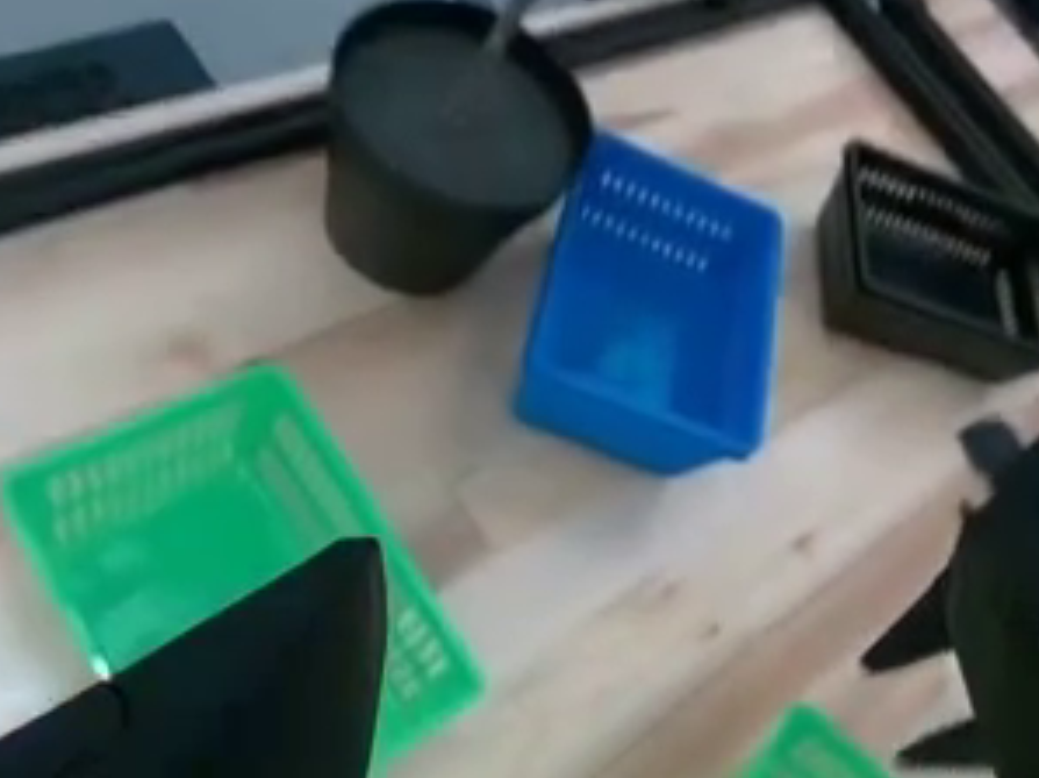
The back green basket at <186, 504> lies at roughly eighteen inches from the camera.
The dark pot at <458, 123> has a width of five inches.
